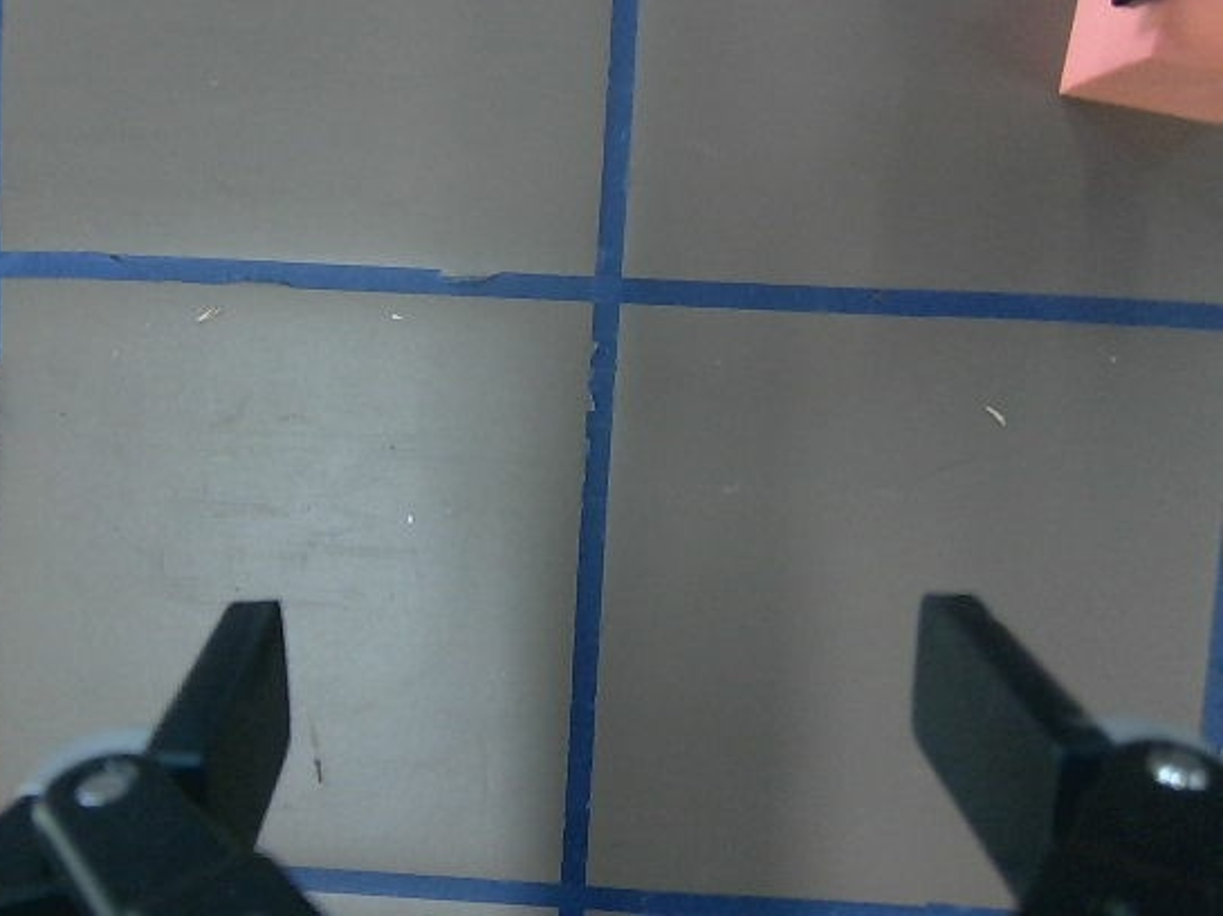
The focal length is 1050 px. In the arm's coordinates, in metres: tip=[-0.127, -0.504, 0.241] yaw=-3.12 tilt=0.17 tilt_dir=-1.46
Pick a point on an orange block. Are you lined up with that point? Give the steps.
Orange block: pixel (1150, 57)
Going straight down, the gripper lands at: (579, 451)
Offset right in the picture ≈ 0.179 m
Offset up in the picture ≈ 0.128 m
Picture right, in the arm's axes = (cos(yaw), sin(yaw)) = (cos(-3.12), sin(-3.12)) = (-1.000, -0.022)
Picture up, in the arm's axes = (-sin(yaw), cos(yaw)) = (0.022, -1.000)
Move = offset right · picture right + offset up · picture up = 0.179 · (-1.000, -0.022) + 0.128 · (0.022, -1.000) = (-0.176, -0.132) m
Goal = tip + move = (-0.127, -0.504) + (-0.176, -0.132) = (-0.303, -0.636) m
Distance to move = √((-0.176)² + (-0.132)²) = 0.220 m
Lined up (within 0.02 m)? 0.220 ≥ 0.02, so no
